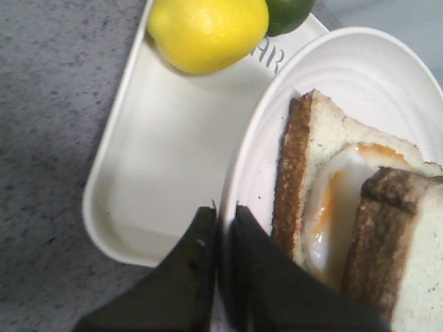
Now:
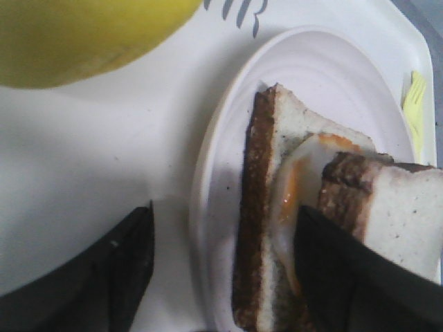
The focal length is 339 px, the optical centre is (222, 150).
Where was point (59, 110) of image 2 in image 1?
[186, 88]
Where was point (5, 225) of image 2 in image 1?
[163, 129]
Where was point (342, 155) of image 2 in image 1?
moved
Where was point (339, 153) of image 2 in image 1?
moved
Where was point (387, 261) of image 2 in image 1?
on the gripper
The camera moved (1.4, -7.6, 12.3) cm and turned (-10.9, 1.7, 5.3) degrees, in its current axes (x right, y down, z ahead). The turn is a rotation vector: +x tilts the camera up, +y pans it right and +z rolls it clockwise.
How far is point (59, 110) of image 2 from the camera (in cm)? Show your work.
In image 1: (186, 88)
Lens distortion: small
With the camera's turn undone = (186, 88) rotated by (10.9, -1.7, -5.3) degrees = (165, 22)
Disparity in x = 165 − 59 = 106 px
Pixels from centre = 165 − 222 = -57 px
Depth = (focal length × move right − pixels from centre × move ahead) / disparity = (339 × 1.4 − (-57) × 12.3) / 106 = (474.6 − (-701.1)) / 106 = 1175.7 / 106 = 11.1 cm
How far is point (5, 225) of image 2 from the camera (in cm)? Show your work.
In image 1: (163, 129)
Lens distortion: small
With the camera's turn undone = (163, 129) rotated by (10.9, -1.7, -5.3) degrees = (146, 69)
Disparity in y = 69 − 225 = -156 px
Pixels from centre = 69 − 150 = -81 px
Depth = (focal length × move down − pixels from centre × move ahead) / disparity = (339 × (-7.6) − (-81) × 12.3) / (-156) = (-2576.4 − (-996.3)) / (-156) = -1580.1 / (-156) = 10.1 cm
